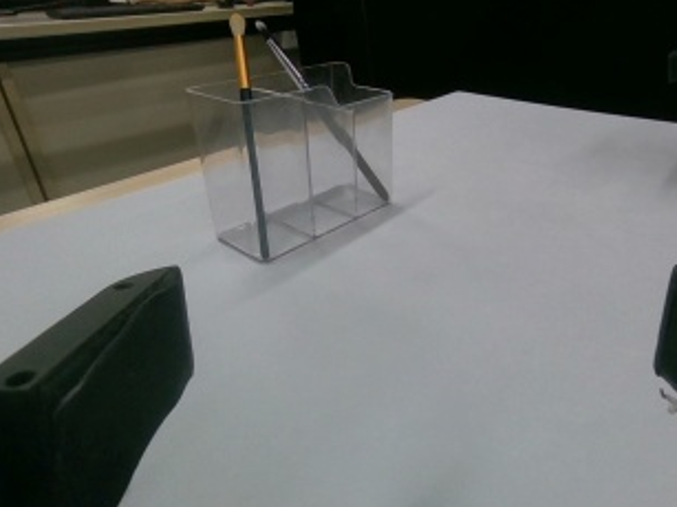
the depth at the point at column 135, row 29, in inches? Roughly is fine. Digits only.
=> 42
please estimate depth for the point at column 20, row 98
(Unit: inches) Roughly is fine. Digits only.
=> 51
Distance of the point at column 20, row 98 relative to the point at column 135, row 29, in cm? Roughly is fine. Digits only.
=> 45
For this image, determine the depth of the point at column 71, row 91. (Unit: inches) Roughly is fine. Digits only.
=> 55
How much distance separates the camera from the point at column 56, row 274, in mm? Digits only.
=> 310
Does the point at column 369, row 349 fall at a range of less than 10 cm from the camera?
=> nope
